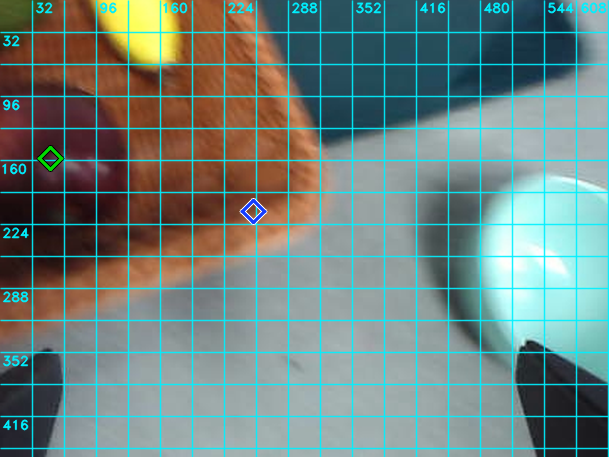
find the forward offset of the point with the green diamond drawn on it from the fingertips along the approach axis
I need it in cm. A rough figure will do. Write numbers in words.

sixteen centimetres

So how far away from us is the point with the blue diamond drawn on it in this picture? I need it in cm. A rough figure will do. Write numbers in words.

thirty-one centimetres

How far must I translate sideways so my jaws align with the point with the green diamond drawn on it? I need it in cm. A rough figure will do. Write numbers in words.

left: ten centimetres

